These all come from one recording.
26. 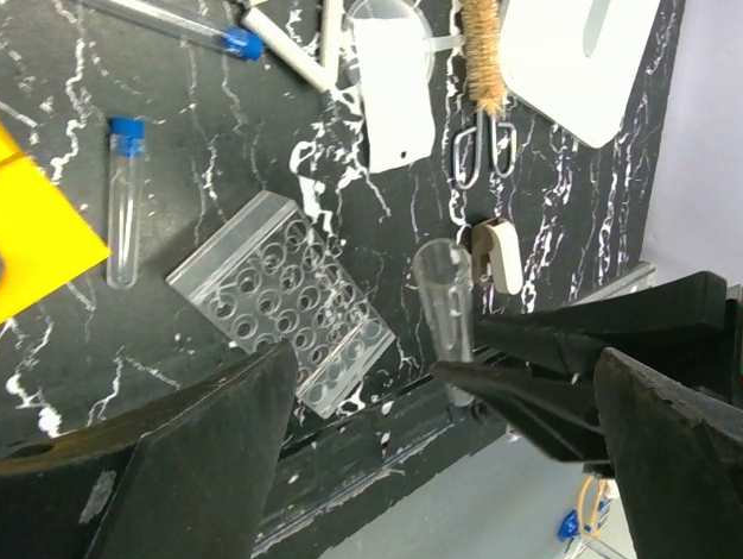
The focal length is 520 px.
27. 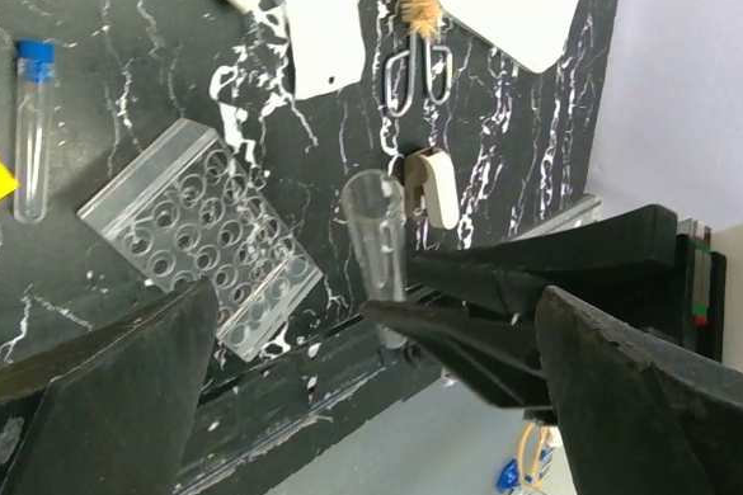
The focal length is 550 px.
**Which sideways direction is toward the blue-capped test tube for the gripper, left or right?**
left

